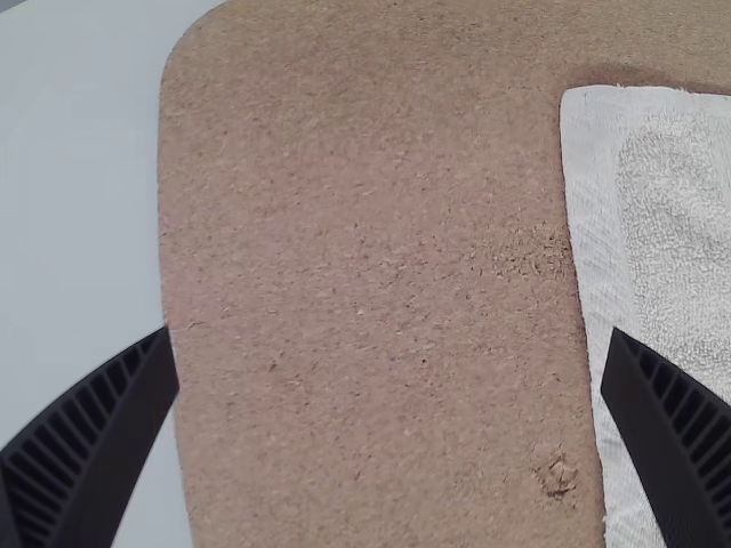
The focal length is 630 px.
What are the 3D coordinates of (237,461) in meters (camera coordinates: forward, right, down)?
(0.190, -0.050, 0.057)

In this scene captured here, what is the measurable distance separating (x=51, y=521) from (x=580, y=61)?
8.42 inches

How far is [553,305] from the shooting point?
193mm

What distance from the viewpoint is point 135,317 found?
0.200 metres

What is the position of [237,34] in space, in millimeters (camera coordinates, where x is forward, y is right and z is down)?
(214, -59, -94)

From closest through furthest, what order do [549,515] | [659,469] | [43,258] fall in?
[659,469], [549,515], [43,258]

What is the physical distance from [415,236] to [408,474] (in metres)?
0.074

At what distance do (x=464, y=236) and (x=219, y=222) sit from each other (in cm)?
8.0

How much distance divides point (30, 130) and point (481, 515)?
22.8 cm

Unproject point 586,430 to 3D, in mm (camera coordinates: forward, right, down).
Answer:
(187, 61, 46)

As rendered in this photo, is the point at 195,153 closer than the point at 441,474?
No

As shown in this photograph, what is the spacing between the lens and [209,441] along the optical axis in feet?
0.628

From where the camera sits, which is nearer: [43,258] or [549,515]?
[549,515]

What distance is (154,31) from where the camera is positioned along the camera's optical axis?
0.218 metres

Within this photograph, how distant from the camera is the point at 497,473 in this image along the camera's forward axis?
0.609 ft

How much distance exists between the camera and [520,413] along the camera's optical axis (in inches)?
7.41

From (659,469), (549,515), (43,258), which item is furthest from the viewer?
(43,258)

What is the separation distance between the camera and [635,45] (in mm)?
209

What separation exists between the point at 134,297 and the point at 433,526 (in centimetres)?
12.5

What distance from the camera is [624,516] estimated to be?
182 mm

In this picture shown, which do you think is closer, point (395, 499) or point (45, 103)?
point (395, 499)

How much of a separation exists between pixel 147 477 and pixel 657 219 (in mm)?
195

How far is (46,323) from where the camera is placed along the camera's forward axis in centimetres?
20.1
